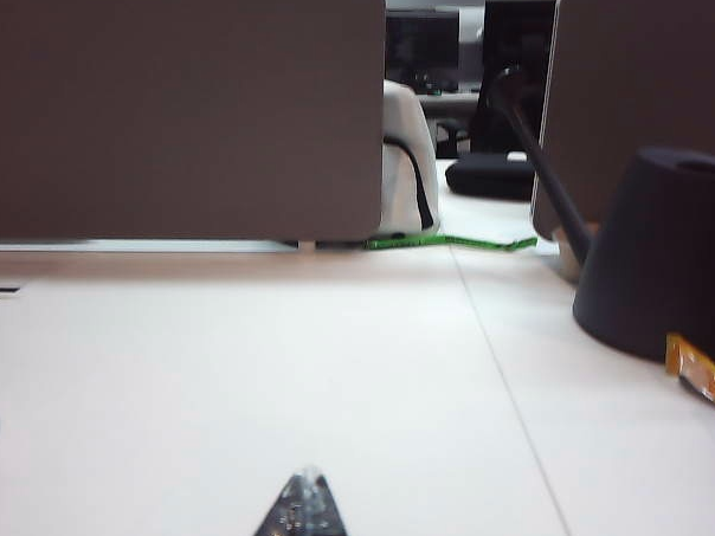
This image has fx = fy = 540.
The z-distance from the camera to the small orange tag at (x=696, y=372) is 17.0 inches.
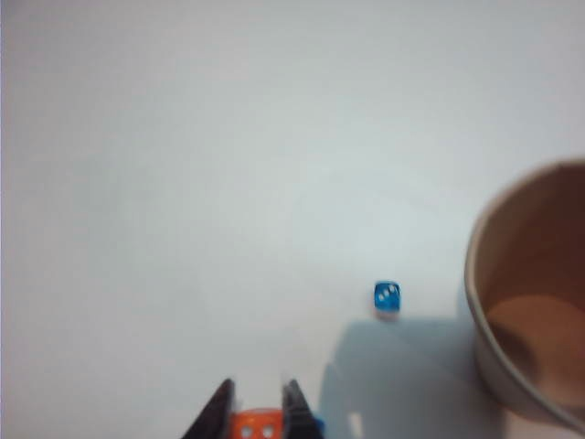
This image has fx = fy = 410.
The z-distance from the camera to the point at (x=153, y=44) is 13.7 inches.
